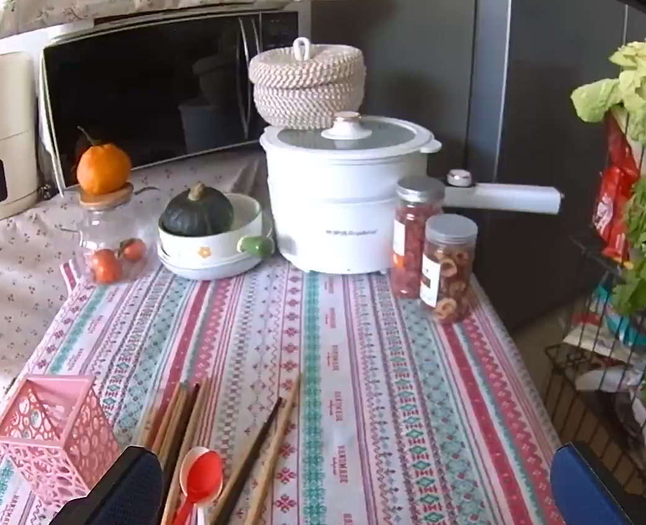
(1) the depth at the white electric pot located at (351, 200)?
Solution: 56.7 centimeters.
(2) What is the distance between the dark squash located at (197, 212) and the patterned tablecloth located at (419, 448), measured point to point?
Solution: 42.3 centimeters.
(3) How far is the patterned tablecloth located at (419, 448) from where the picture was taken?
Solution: 37.8 centimeters.
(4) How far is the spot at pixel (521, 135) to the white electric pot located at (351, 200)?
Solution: 36.0 centimeters.
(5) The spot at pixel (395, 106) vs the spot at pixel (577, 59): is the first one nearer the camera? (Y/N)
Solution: N.
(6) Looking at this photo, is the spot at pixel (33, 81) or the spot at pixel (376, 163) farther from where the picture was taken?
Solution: The spot at pixel (33, 81).
